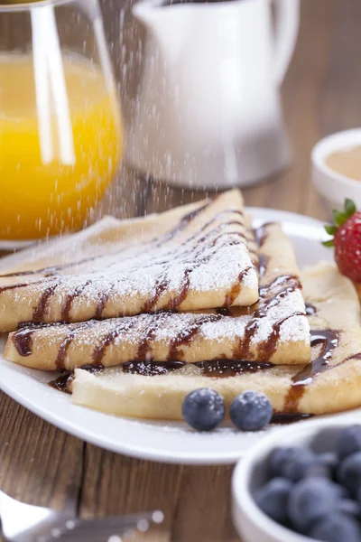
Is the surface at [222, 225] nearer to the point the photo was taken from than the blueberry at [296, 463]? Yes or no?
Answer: no
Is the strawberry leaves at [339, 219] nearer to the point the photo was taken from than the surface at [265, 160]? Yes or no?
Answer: yes
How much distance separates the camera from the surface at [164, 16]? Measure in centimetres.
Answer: 59.4
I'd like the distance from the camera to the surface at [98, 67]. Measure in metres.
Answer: 0.560
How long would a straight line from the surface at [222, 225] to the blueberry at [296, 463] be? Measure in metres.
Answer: 0.170
